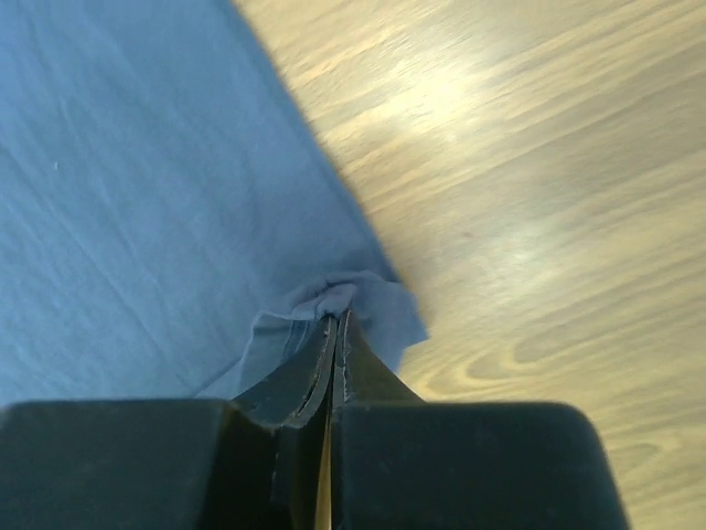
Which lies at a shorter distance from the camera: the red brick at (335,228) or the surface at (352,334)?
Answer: red brick not visible
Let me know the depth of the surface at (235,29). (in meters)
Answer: 0.181
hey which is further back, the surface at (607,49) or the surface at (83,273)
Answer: surface at (83,273)
